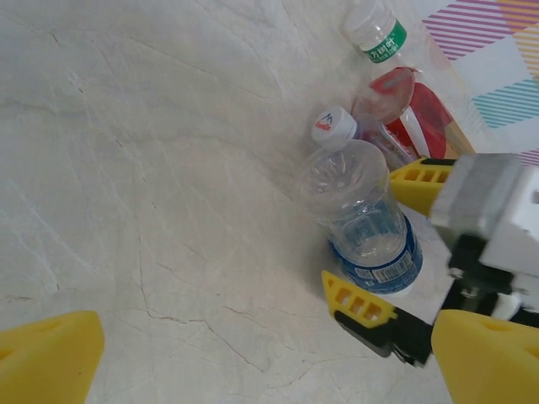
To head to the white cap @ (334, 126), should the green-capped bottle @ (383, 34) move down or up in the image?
down
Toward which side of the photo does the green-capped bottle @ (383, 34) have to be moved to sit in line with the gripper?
left
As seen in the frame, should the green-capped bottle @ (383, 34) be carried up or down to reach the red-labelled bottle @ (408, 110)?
down
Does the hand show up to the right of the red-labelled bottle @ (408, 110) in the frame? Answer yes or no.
no
